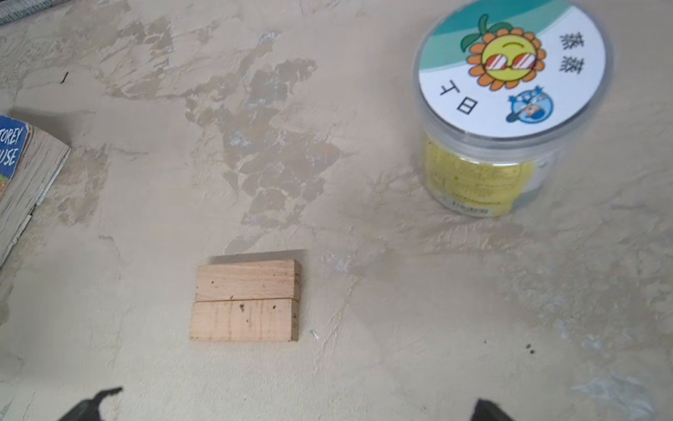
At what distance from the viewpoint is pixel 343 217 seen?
0.886 ft

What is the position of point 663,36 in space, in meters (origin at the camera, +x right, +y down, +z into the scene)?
(0.203, -0.102, 0.268)

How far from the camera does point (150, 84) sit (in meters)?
0.362

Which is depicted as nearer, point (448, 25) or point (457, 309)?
point (448, 25)

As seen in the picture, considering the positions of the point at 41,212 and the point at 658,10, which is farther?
the point at 41,212

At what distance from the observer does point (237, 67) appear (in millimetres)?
341

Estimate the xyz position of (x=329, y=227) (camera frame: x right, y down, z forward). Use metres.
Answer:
(-0.007, 0.012, 0.270)

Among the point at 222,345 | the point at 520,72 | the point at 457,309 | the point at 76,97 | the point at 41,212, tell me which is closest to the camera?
the point at 520,72

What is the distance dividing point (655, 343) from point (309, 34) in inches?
12.02

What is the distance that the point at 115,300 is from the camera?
0.936ft

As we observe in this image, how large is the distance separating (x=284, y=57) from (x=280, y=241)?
161 millimetres

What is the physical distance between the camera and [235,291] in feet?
0.826

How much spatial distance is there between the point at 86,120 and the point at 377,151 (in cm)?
31.0

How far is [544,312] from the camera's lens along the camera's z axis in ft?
0.744

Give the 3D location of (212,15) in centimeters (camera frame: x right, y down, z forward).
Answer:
(-13.0, -18.8, 37.5)

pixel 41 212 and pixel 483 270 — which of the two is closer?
pixel 483 270

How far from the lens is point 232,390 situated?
244mm

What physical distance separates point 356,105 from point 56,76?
36.8 cm

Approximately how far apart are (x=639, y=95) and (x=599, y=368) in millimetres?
157

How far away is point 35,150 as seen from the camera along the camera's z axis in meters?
0.323

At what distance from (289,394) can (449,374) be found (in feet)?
0.320

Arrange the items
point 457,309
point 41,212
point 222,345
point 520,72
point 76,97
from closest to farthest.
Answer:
point 520,72, point 457,309, point 222,345, point 41,212, point 76,97

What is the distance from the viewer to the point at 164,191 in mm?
312
